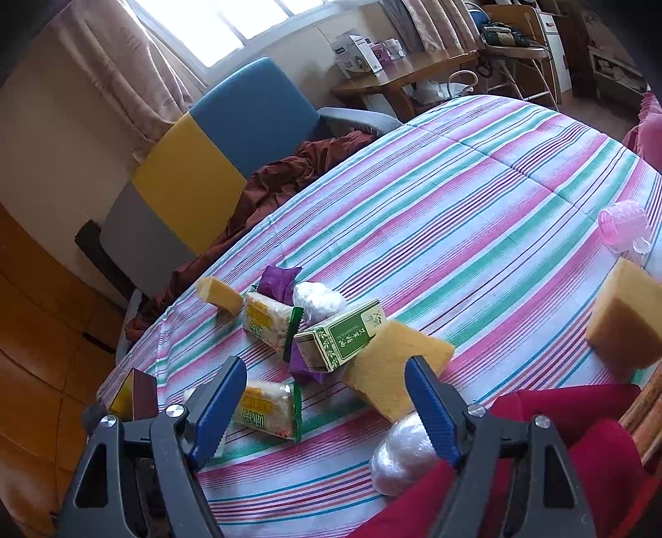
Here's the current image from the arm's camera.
Which is the closer of the two, the snack packet at (x=269, y=408) or the spot at pixel (x=165, y=242)?
1: the spot at pixel (x=165, y=242) 2: the snack packet at (x=269, y=408)
2
Which is the closer of the two, the spot at pixel (x=458, y=341) or the spot at pixel (x=151, y=338)?
1: the spot at pixel (x=458, y=341) 2: the spot at pixel (x=151, y=338)
1
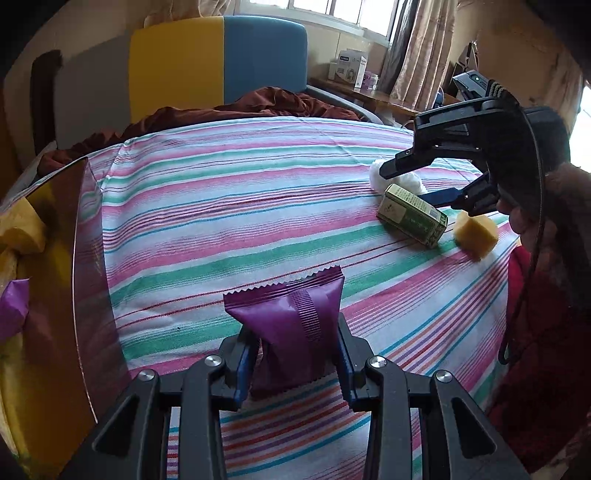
Which is the closer of the two, the pouch at (x=292, y=325) or the sheet at (x=236, y=207)?
1: the sheet 2: the pouch
2
Which is the closer of the two, the spot at pixel (x=347, y=71) or the spot at pixel (x=339, y=124)?
1: the spot at pixel (x=347, y=71) 2: the spot at pixel (x=339, y=124)
2
